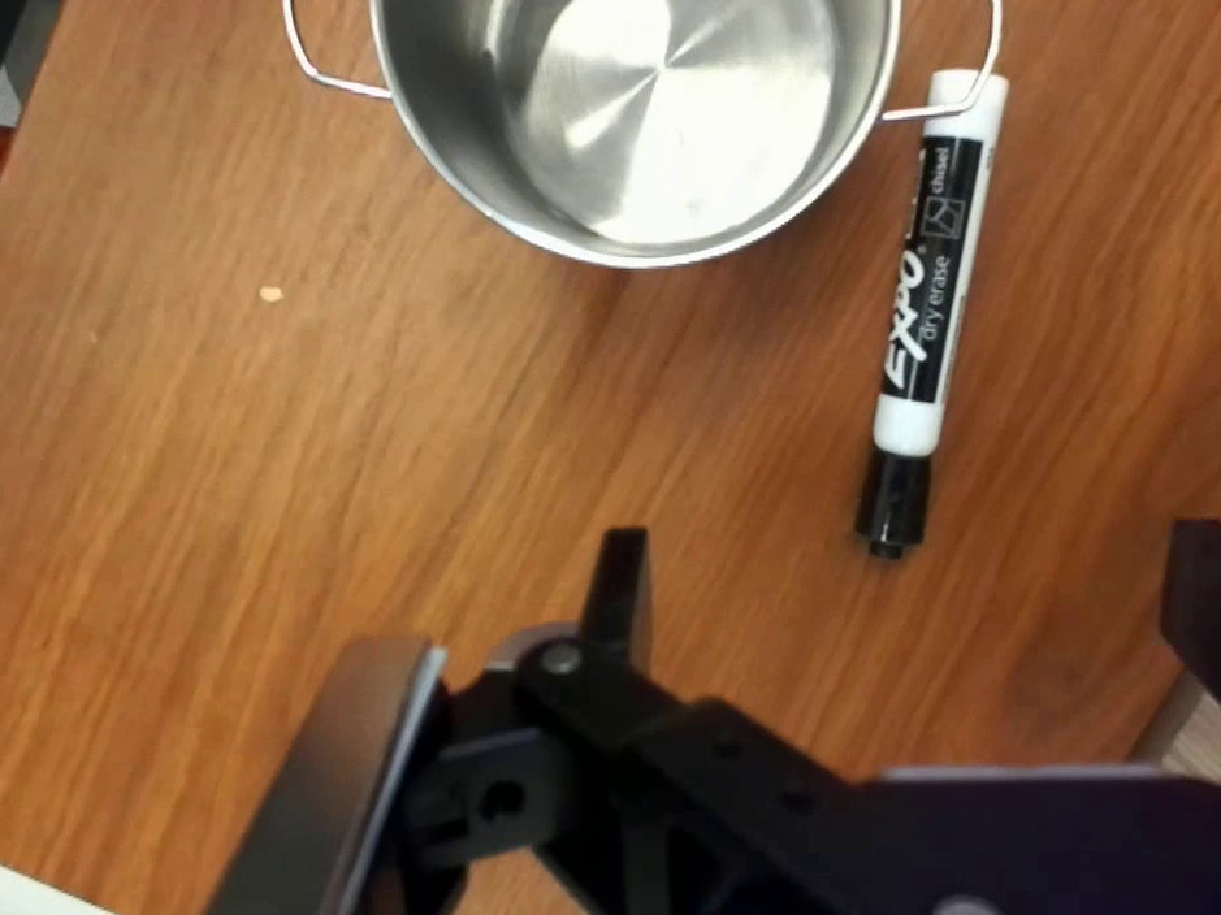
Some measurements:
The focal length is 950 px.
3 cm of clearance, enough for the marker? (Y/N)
Y

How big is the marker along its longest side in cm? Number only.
12.0

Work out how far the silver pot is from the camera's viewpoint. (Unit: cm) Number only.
23.5

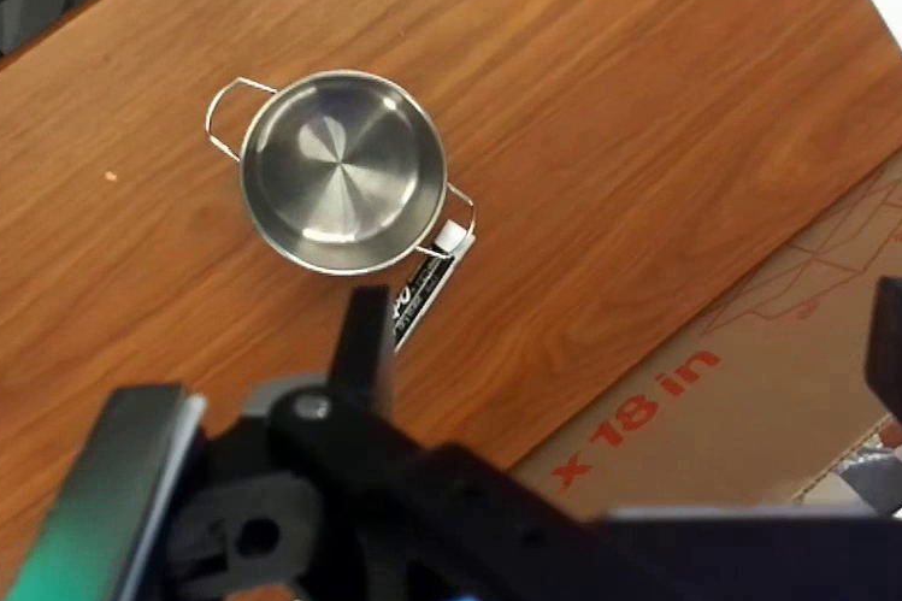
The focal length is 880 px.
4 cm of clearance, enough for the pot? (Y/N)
N

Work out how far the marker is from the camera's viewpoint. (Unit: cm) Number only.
48.0

